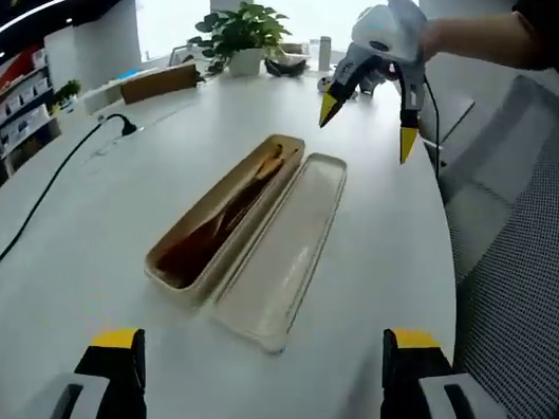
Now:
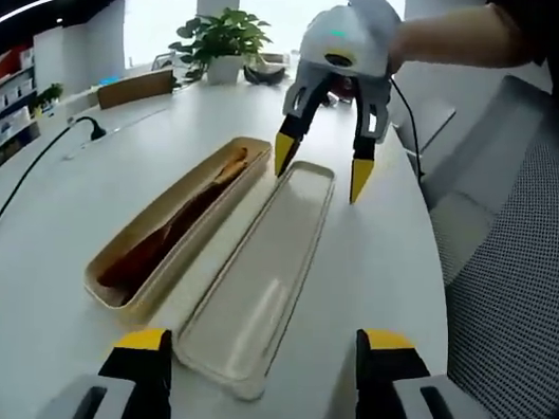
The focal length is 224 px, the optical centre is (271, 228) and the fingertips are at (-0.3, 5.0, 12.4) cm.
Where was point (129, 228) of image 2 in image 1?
[186, 217]
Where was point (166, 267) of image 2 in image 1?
[221, 255]
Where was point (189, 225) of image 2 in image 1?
[241, 218]
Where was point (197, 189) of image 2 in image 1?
[240, 184]
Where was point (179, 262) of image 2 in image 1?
[231, 249]
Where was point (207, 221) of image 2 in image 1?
[254, 213]
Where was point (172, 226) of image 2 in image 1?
[224, 217]
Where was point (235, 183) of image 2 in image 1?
[275, 179]
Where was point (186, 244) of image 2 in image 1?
[238, 235]
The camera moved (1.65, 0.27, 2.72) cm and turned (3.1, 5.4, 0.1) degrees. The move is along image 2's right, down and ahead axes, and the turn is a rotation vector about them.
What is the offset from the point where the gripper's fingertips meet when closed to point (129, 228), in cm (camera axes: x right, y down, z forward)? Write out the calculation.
In image 1: (186, 217)
Lens distortion: too large to triangulate
Depth by eye ≈ 14.8 cm
Right of the camera ≈ -11.0 cm
Down from the camera ≈ -0.1 cm
Offset = (right, down, depth) − fingertips = (-11.0, -0.1, 14.8) − (-0.3, 5.0, 12.4) = (-10.7, -5.1, 2.4) cm
Between the fingers? no
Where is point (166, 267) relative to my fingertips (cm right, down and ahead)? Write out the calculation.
In image 1: (221, 255)
Lens distortion: too large to triangulate
Depth by eye ≈ 13.4 cm
Right of the camera ≈ -6.9 cm
Down from the camera ≈ 2.5 cm
Offset = (right, down, depth) − fingertips = (-6.9, 2.5, 13.4) − (-0.3, 5.0, 12.4) = (-6.6, -2.5, 1.0) cm
Between the fingers? no
